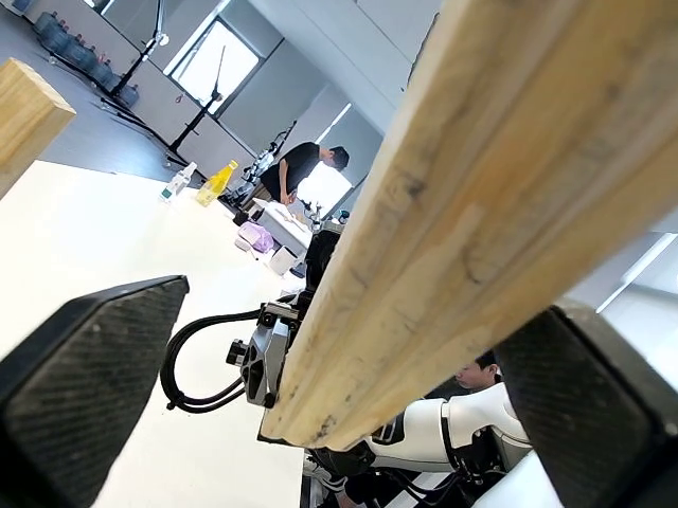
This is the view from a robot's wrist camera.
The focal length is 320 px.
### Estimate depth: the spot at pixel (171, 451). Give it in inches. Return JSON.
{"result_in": 13}

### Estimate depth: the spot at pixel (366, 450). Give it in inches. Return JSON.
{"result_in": 13}

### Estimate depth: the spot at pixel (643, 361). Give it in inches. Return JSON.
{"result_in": 2}

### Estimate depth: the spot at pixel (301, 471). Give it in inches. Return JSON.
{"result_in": 18}

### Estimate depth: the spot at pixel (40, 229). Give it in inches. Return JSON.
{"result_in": 18}

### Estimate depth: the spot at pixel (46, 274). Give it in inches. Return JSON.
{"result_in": 16}

